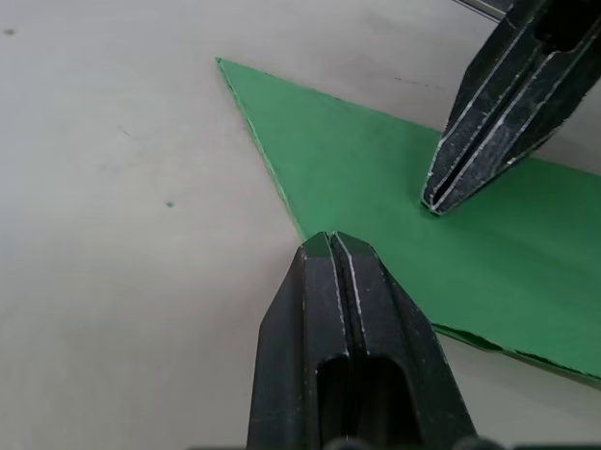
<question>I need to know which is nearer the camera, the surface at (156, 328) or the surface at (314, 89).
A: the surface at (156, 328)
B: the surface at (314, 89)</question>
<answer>A</answer>
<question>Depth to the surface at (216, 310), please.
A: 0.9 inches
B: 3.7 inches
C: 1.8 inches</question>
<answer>B</answer>
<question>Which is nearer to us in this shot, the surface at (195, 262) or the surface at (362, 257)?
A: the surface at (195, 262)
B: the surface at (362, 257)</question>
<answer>B</answer>
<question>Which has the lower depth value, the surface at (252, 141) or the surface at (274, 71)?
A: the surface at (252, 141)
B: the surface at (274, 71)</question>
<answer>A</answer>
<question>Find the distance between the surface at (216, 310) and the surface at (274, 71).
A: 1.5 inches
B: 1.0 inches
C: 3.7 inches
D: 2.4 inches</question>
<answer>C</answer>
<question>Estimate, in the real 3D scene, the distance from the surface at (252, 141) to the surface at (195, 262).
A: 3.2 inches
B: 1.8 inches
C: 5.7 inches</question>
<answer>B</answer>
